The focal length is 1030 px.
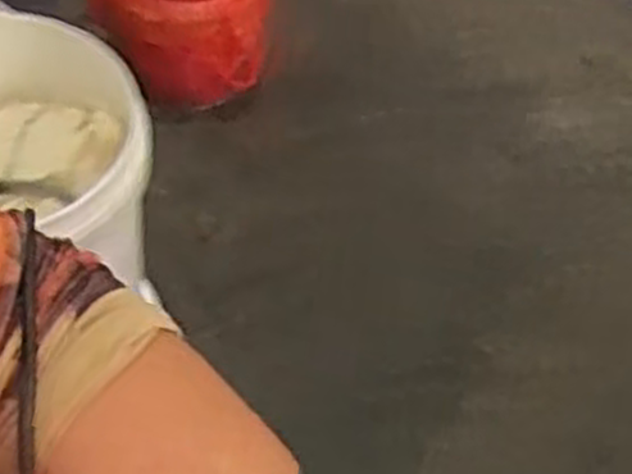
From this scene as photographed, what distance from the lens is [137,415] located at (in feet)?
1.129

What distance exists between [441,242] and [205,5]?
0.569 meters

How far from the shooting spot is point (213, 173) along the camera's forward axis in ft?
5.680

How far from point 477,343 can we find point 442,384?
87 millimetres

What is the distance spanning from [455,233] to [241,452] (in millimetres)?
1434

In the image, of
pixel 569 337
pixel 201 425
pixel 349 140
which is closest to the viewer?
pixel 201 425

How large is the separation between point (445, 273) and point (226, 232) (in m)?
0.372

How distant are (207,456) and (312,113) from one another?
175.8 centimetres

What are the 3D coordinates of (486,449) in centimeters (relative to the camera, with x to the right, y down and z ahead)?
(26.5, 33.0, 159.8)

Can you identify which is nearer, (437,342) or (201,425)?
(201,425)

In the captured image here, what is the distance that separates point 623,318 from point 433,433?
1.166 feet

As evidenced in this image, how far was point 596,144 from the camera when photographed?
6.499ft

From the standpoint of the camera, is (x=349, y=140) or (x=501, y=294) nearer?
(x=501, y=294)

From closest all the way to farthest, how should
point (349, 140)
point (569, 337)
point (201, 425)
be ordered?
point (201, 425) → point (569, 337) → point (349, 140)

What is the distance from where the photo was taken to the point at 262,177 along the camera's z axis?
169.8 centimetres

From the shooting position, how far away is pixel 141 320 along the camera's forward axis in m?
0.364

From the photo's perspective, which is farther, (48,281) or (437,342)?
(437,342)

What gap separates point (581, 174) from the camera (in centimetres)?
193.9

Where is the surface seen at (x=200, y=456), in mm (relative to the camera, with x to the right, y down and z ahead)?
(-38, 73, 339)

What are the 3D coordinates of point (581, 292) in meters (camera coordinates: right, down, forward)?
(0.426, 0.090, 1.670)

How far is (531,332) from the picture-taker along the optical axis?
1651 mm

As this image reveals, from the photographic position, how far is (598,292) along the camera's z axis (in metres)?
1.676

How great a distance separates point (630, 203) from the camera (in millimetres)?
1899
